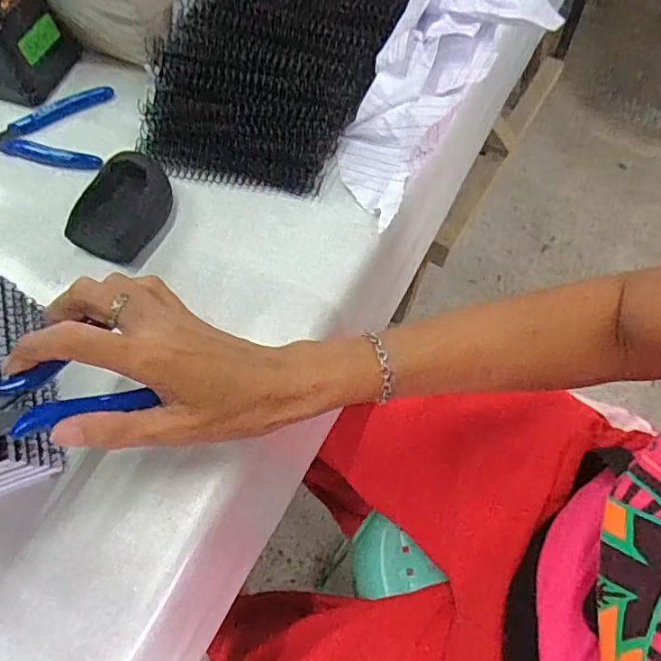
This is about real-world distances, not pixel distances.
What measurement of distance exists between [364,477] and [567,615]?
23.5 cm

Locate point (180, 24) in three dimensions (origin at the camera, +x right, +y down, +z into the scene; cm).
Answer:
(-11.8, -24.0, 43.5)

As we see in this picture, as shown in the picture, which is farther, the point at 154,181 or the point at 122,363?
the point at 154,181

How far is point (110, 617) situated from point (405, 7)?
0.487 metres

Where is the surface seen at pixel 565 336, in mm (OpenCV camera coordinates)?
(142, 4, 343)

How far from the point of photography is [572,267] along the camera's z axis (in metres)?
1.281

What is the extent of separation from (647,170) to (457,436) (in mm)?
1131

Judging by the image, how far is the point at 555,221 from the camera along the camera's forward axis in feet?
4.318

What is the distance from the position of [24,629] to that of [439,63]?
19.07 inches

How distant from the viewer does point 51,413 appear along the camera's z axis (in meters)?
0.280

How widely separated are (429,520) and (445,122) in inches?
13.49

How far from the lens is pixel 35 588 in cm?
32.3

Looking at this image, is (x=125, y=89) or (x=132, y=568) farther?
(x=125, y=89)

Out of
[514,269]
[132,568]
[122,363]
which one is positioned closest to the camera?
[122,363]

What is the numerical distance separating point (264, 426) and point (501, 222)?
1.159m

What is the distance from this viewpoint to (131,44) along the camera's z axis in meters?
0.476

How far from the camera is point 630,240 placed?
1272 mm

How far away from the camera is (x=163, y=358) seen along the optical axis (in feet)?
0.938

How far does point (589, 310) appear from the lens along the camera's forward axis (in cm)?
34.4

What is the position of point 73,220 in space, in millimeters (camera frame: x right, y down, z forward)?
(-193, -83, 414)

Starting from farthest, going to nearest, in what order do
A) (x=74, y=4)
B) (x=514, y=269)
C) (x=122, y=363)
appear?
(x=514, y=269), (x=74, y=4), (x=122, y=363)

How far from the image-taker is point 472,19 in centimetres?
43.9

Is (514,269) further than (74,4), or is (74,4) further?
(514,269)
